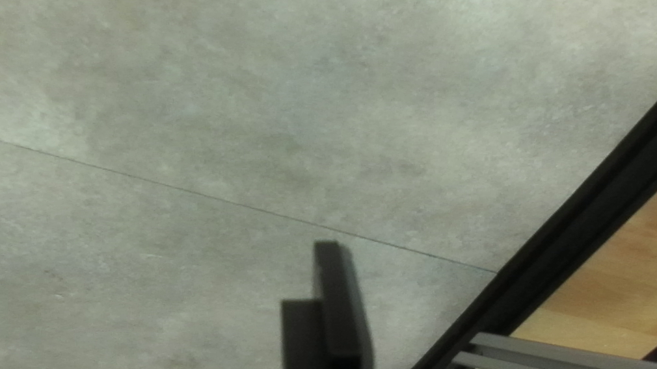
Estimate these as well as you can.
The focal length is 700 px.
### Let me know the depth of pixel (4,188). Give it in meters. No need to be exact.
0.29m.

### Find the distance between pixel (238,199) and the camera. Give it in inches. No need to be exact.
12in.

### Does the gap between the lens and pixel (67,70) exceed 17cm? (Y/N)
Y.

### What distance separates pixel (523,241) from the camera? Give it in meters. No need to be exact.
0.36m.

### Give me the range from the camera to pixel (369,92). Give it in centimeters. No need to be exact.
29cm.

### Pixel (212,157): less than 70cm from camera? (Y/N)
Y.

